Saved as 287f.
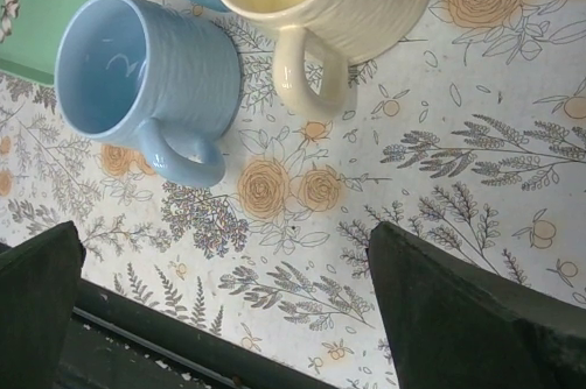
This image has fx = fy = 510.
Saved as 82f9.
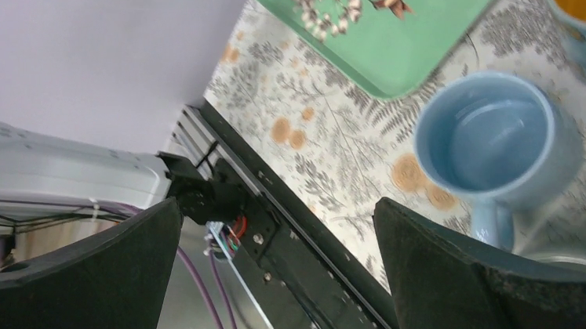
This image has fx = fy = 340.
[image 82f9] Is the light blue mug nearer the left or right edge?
right
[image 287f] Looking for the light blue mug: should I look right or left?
left
